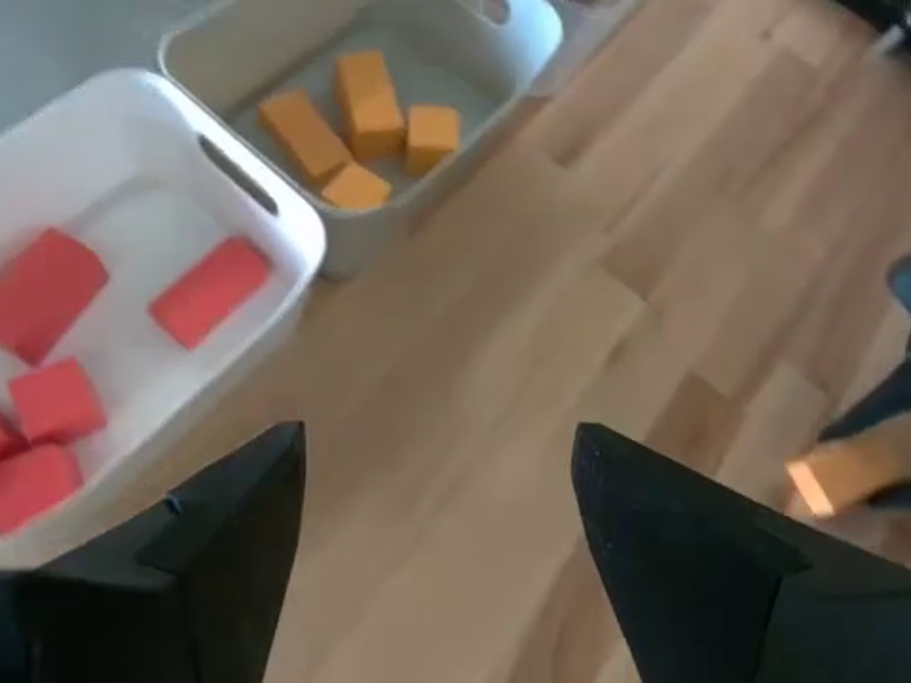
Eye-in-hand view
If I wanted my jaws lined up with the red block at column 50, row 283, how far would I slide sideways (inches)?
left: 7.2 inches
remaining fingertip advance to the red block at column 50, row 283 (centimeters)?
~20.0 centimeters
